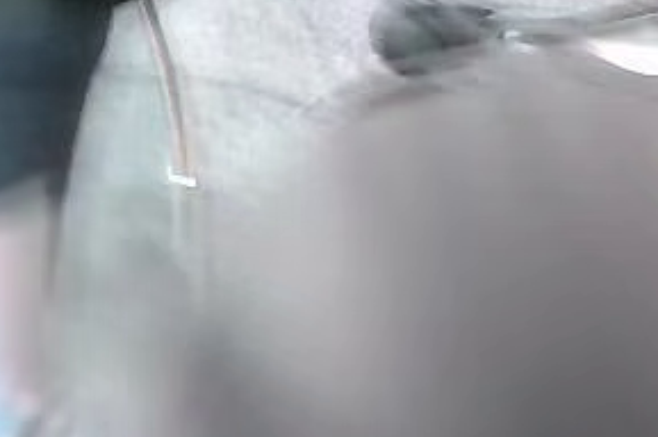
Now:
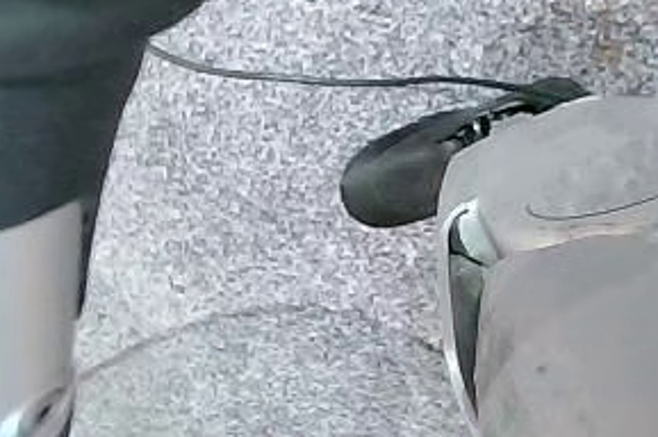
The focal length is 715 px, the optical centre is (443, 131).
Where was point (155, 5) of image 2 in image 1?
on the gripper
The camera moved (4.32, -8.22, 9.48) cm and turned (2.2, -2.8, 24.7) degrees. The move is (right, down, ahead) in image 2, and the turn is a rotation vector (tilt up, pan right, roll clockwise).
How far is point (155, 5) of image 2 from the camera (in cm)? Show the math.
Match in image 1: it moves with the camera, so can't triangulate
Depth ≈ 6.0 cm
